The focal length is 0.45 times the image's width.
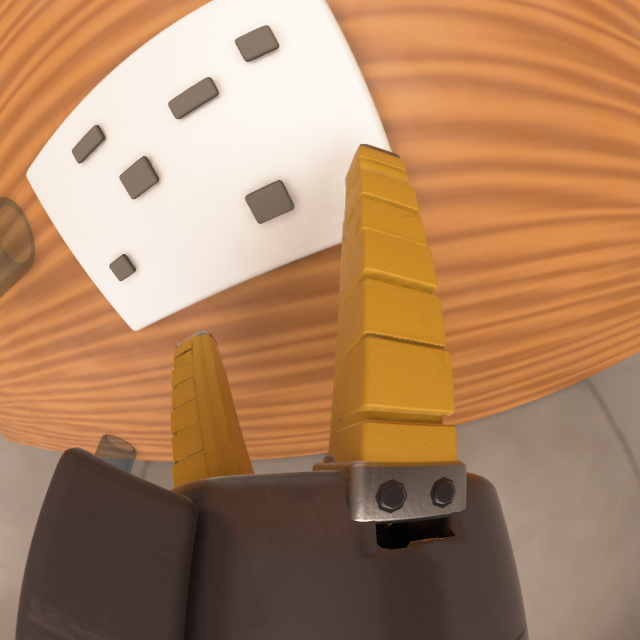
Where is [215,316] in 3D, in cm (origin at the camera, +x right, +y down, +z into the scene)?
(-7.7, -0.3, 20.4)

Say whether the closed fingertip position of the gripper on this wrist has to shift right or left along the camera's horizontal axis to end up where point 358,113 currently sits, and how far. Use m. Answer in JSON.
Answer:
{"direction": "right", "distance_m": 0.018}

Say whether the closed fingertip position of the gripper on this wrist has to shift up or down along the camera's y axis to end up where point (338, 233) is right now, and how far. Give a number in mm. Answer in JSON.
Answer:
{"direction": "up", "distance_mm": 44}

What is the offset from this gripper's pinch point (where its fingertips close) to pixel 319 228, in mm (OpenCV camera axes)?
(-1, -46, 14)

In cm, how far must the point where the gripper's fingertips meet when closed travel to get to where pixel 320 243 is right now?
4.3

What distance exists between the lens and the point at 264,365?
0.236 meters

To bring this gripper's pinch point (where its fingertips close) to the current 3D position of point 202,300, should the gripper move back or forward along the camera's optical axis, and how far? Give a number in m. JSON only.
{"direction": "forward", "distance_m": 0.053}

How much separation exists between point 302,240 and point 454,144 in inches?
4.14

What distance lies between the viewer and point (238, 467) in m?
0.079

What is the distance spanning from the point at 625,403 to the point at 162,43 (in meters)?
2.364

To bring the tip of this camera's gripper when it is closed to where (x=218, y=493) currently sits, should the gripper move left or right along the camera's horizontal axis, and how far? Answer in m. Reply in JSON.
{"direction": "left", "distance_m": 0.017}

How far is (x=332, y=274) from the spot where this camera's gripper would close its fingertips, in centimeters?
5.1

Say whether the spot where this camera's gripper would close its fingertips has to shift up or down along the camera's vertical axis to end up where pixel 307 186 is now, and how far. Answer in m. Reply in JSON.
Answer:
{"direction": "up", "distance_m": 0.065}

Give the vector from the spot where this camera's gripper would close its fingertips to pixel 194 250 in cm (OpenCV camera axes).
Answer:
(-7.6, -3.7, 1.9)

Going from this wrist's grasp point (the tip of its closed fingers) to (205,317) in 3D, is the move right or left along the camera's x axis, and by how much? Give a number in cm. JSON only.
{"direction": "left", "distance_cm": 8.6}

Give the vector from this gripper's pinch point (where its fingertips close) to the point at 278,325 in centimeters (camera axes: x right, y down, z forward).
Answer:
(-3.1, 0.8, 6.9)

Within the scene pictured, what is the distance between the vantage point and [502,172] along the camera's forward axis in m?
0.138

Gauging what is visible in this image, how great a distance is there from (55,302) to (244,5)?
0.271 m

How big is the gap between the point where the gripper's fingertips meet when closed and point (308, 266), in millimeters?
50

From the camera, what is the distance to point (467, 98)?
113mm
